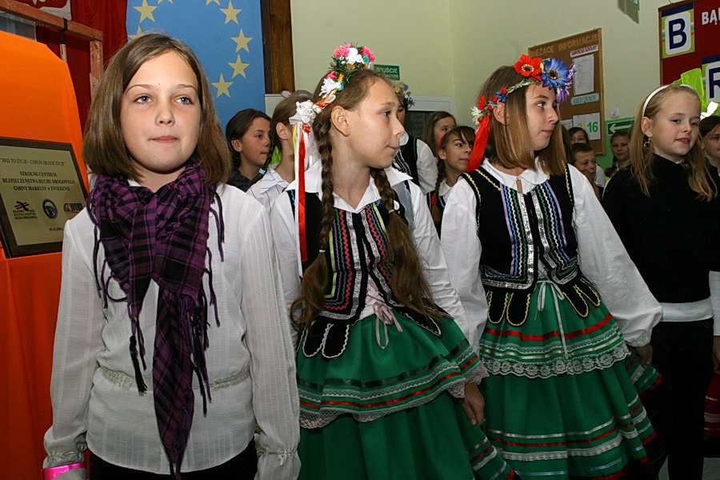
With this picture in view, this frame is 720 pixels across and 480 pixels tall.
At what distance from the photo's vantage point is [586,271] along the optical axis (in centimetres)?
216

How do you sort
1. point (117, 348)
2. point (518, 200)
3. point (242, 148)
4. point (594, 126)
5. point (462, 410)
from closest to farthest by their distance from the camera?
point (117, 348) → point (462, 410) → point (518, 200) → point (242, 148) → point (594, 126)

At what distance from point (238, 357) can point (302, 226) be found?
0.58 m

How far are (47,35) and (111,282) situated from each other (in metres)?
3.45

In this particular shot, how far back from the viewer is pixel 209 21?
5.27 m

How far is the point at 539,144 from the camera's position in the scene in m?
2.16

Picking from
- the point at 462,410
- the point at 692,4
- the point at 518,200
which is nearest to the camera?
the point at 462,410

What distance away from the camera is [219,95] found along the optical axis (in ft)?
17.4

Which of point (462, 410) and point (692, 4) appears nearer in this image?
point (462, 410)

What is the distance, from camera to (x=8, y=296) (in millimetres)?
1908

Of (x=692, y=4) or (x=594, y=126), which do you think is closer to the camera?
(x=692, y=4)

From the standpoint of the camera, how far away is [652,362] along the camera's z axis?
7.70ft

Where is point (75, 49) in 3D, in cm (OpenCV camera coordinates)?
(-197, -132, 418)

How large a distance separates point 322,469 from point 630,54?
4831 millimetres

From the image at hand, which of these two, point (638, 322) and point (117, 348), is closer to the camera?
point (117, 348)

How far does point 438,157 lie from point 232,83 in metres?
2.01

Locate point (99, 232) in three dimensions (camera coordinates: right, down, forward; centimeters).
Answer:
(-55, -2, 127)

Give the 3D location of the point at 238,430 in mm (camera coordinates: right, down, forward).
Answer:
(-259, 407, 1290)

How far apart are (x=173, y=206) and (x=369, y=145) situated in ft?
2.35

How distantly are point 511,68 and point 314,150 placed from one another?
2.75 ft

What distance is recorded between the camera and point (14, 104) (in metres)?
2.06

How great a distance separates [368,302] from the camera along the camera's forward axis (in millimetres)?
1777

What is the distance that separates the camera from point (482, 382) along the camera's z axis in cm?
200
